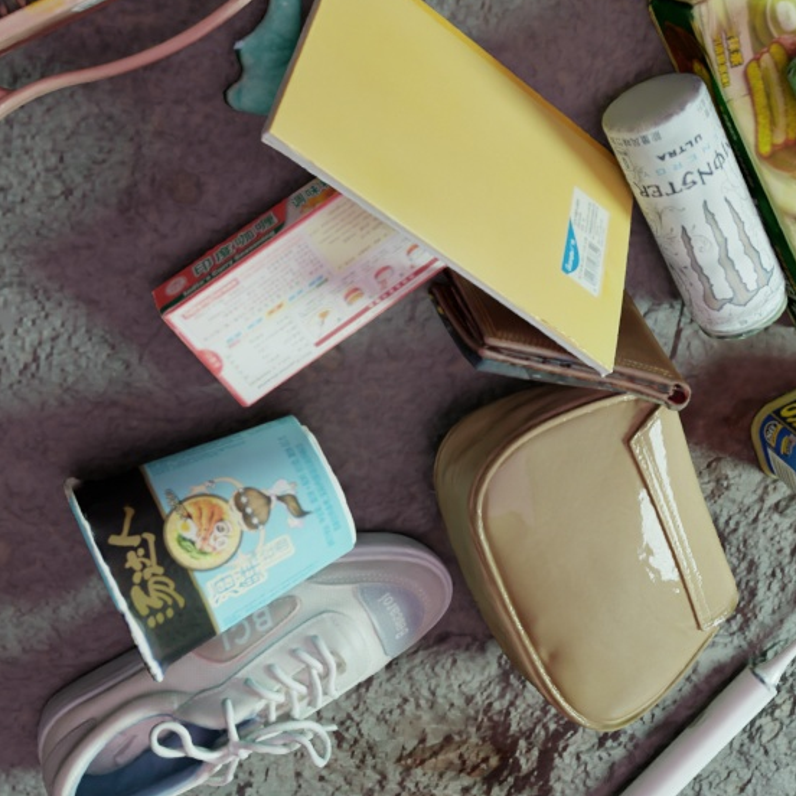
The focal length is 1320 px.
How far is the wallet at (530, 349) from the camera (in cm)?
70.3
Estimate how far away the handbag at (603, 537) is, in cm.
76.0
